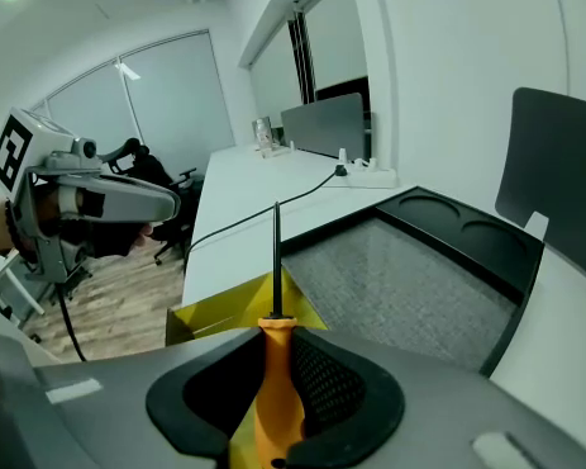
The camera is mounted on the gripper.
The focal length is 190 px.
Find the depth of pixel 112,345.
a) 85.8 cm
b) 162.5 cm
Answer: a
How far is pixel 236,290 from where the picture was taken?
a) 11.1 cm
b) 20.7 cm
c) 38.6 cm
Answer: b
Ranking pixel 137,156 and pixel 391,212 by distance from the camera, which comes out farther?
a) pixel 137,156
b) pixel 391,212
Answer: a
